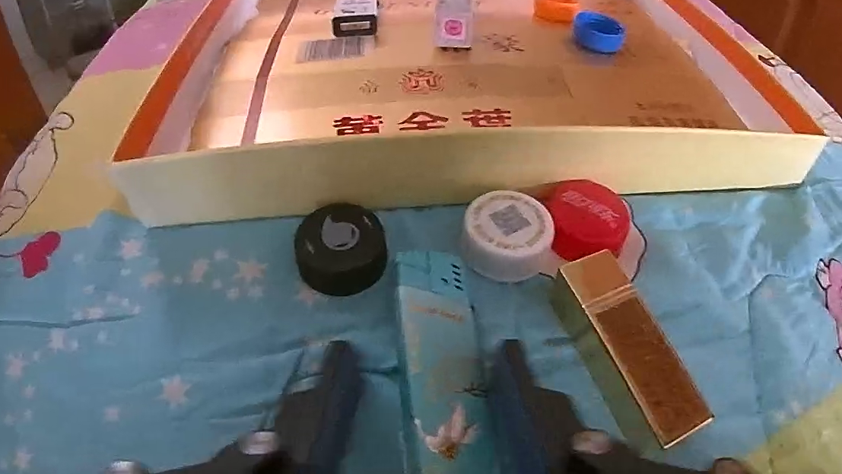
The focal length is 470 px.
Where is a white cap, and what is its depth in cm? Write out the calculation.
Position in the image: (509, 233)
Edge pixels: (461, 245), (555, 227)
Apparent span = √((555 − 461)² + (245 − 227)²) = 96 px
True span ≈ 3.0 cm
Depth = focal length × true span / apparent span = 470 × 3.0 / 96 = 14.7 cm
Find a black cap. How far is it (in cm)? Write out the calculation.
Position in the image: (341, 249)
Edge pixels: (294, 255), (386, 244)
Apparent span = √((386 − 294)² + (255 − 244)²) = 93 px
True span ≈ 2.9 cm
Depth = focal length × true span / apparent span = 470 × 2.9 / 93 = 14.7 cm
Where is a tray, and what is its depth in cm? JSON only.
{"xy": [455, 165], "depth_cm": 15.1}
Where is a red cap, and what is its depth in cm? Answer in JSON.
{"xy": [589, 223], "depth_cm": 14.7}
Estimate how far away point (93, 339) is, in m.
0.12
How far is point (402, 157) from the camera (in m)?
0.14
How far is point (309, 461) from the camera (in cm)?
7.5
